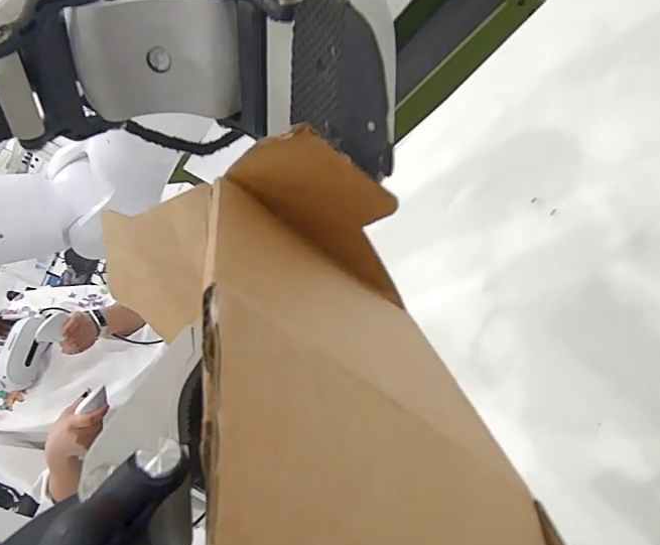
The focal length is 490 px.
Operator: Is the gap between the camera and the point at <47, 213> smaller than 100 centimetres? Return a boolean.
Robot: true
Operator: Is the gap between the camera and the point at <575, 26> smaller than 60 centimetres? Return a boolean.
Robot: true
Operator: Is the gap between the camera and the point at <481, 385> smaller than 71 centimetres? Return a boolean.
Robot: true
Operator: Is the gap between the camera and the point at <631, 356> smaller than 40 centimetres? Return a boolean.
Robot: true
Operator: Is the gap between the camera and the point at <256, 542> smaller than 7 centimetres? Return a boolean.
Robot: true
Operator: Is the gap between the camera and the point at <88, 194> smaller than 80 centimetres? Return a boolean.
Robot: true
